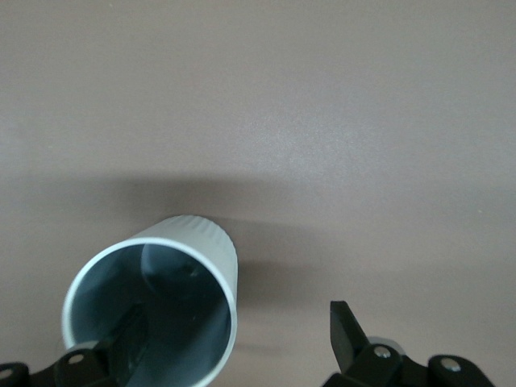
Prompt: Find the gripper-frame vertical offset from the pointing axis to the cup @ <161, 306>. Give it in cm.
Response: 2.6 centimetres down

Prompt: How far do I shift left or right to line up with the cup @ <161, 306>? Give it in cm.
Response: 5.9 centimetres to the left

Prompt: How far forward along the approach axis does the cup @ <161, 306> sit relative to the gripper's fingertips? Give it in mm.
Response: approx. 55 millimetres

